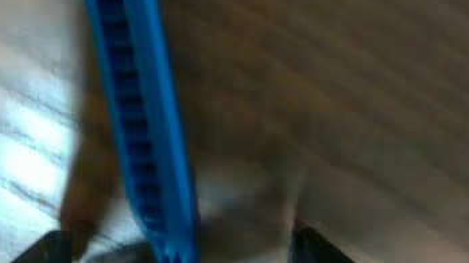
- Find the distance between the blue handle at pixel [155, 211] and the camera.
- I'd estimate 92 mm.
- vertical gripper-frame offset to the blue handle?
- Should be 10 mm up.
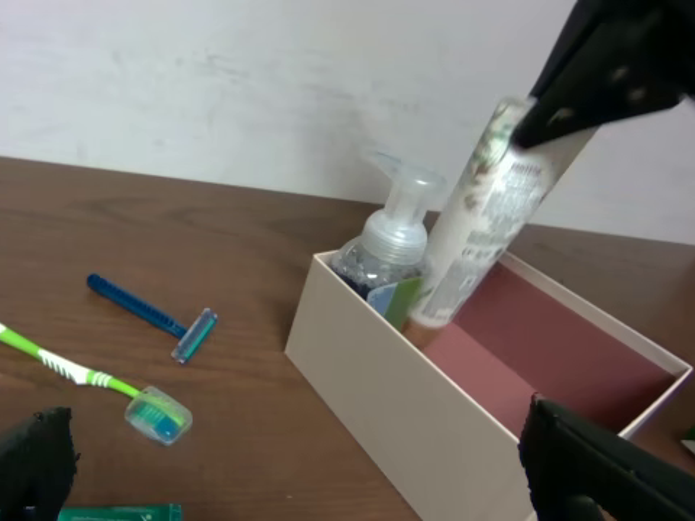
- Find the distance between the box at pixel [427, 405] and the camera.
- I'd estimate 260 mm.
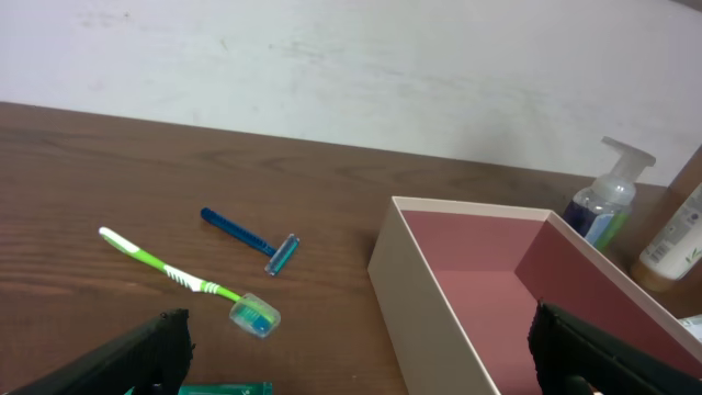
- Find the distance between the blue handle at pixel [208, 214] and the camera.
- I'd estimate 381 mm.
